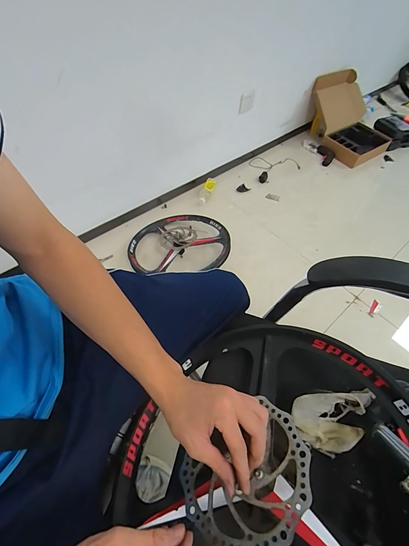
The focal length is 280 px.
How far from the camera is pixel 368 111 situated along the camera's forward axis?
6.989ft

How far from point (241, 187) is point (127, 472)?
1.365 m

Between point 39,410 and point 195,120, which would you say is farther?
point 195,120

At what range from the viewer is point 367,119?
7.125 feet

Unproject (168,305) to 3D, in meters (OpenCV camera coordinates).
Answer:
(-0.066, 0.059, 0.514)

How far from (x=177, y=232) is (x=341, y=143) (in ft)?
4.288

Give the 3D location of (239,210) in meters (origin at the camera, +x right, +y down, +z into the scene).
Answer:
(0.179, -0.321, 1.453)

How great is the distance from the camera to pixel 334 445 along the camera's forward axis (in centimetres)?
42.9

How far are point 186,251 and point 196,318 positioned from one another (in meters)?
0.721

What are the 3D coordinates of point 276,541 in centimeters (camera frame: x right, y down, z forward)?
(6.8, 25.5, 26.8)

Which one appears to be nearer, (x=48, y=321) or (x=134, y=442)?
(x=48, y=321)

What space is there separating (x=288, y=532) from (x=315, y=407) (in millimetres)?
159

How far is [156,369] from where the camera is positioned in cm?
33.9

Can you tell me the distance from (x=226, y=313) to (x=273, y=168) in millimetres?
1401

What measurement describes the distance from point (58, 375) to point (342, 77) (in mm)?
2327

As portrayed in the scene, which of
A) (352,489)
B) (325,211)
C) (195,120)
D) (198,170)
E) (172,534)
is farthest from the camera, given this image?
(198,170)

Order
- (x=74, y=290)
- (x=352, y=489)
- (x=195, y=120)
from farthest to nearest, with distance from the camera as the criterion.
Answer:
(x=195, y=120) → (x=352, y=489) → (x=74, y=290)

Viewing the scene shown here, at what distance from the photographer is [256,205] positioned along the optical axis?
1474 millimetres

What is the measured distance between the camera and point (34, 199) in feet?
0.999

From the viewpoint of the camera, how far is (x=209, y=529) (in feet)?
0.974

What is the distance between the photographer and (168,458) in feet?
2.430

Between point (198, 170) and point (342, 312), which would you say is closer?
point (342, 312)

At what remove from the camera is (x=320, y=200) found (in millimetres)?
1484
